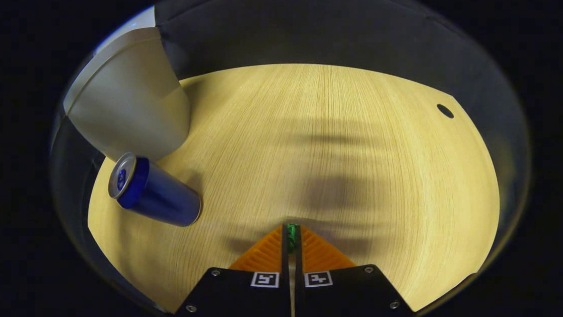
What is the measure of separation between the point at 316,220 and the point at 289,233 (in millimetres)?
40

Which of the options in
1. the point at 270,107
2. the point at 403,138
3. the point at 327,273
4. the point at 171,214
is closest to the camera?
the point at 327,273

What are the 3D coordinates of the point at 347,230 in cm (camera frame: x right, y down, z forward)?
(6.7, 8.3, 14.0)

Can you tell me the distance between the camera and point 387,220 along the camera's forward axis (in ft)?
0.45

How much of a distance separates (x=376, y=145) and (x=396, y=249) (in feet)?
0.49

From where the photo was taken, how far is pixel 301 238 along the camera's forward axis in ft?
0.37

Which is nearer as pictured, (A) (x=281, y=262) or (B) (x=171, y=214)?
(A) (x=281, y=262)

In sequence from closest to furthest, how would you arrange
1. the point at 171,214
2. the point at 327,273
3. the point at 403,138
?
the point at 327,273, the point at 171,214, the point at 403,138

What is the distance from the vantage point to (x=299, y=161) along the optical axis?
192 mm

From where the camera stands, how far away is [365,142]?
19.0cm

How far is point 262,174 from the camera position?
190 mm

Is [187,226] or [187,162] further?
[187,162]

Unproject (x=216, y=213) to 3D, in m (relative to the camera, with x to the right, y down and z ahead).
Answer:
(-0.076, 0.073, 0.169)

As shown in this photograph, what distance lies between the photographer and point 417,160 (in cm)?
16.2

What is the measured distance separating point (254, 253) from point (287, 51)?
1.354ft

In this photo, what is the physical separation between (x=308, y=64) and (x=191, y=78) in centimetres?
35.8

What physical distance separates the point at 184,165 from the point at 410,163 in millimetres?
323

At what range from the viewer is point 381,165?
0.17 metres

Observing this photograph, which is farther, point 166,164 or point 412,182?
point 166,164

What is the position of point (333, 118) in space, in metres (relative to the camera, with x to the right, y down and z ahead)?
(0.075, -0.066, 0.218)

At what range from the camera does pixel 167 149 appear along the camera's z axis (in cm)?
22.4

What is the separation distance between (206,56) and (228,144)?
350 mm

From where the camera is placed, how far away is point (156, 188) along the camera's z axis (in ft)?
0.36
